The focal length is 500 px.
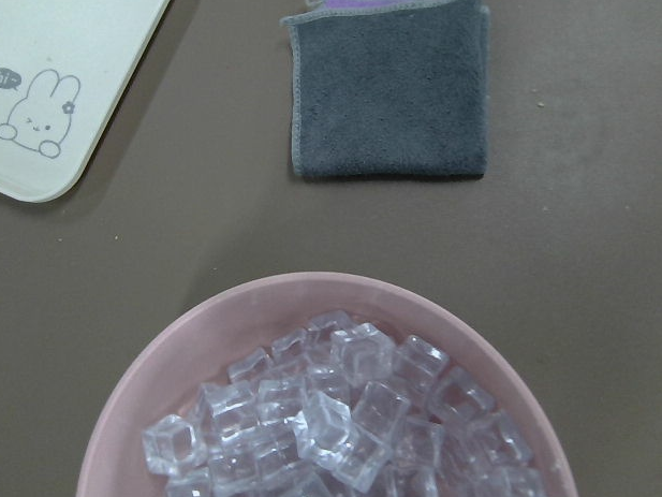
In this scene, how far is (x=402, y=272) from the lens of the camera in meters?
0.308

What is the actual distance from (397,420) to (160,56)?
11.85 inches

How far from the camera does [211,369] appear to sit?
0.867 feet

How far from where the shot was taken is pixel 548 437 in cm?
19.1

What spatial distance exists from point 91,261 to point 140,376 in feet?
0.492

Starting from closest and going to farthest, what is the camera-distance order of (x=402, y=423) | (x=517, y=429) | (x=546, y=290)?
(x=517, y=429) < (x=402, y=423) < (x=546, y=290)

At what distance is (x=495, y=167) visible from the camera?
31.3cm

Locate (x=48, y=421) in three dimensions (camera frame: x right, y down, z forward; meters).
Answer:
(-0.184, 0.113, 0.322)

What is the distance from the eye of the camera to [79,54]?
1.226ft

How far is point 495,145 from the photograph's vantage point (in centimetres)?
31.6

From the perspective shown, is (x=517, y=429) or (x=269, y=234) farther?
(x=269, y=234)

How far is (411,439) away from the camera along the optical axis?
24.0cm

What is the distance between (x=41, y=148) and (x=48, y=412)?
7.34 inches

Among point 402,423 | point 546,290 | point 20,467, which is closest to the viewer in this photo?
point 402,423

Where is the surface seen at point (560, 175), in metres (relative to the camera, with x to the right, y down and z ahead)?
(0.142, -0.045, 0.306)

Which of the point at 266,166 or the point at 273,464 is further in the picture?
the point at 266,166

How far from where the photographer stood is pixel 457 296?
0.986 feet

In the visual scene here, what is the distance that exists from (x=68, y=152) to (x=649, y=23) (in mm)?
404

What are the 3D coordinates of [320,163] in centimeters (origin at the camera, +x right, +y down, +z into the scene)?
(-0.7, -5.4, 31.7)

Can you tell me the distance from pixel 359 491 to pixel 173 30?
33.3 cm

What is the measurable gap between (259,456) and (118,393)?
0.075 metres

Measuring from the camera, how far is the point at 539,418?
19.3 cm
